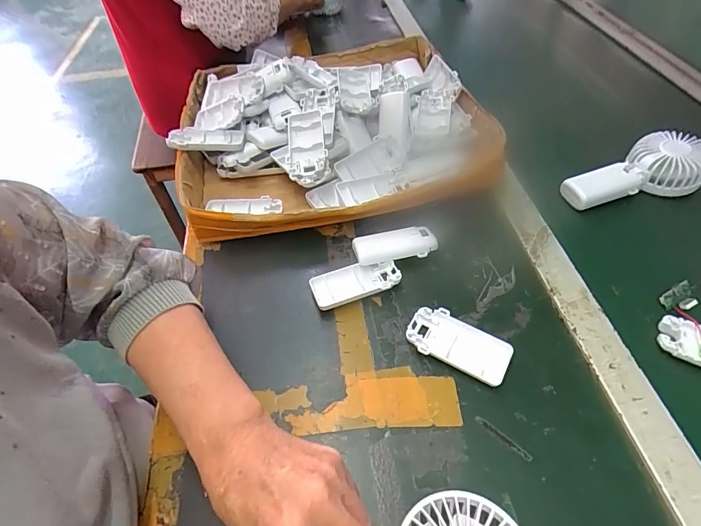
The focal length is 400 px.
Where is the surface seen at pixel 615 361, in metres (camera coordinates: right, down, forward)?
(0.244, 0.091, 0.365)

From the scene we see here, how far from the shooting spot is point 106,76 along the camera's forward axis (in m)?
1.926

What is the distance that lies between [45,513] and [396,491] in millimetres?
230

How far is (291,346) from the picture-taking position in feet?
1.300

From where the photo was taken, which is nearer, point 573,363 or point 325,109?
point 573,363

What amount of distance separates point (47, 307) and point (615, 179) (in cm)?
59.4

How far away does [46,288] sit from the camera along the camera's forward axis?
0.258 m

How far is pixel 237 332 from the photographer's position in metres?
0.404

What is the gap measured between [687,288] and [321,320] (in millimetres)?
371

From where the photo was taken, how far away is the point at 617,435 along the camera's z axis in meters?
0.333

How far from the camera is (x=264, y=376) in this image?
0.375 metres

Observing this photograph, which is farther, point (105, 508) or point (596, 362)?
point (596, 362)

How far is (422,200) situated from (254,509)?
361 millimetres

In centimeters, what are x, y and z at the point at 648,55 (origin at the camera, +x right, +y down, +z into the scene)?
(55.1, -38.3, 73.2)

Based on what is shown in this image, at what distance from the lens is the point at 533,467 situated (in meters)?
0.322

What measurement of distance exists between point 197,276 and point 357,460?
0.711ft

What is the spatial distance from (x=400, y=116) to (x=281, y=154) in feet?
0.555

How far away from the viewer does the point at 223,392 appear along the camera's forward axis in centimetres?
28.2

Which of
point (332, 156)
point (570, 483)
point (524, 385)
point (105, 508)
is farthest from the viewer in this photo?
point (332, 156)

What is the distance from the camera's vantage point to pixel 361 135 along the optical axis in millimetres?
541

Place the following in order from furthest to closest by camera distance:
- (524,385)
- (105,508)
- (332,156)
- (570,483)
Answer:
1. (332,156)
2. (524,385)
3. (570,483)
4. (105,508)

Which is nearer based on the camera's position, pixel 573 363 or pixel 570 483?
pixel 570 483

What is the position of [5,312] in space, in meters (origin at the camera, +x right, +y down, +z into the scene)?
(-0.193, 0.028, 0.222)
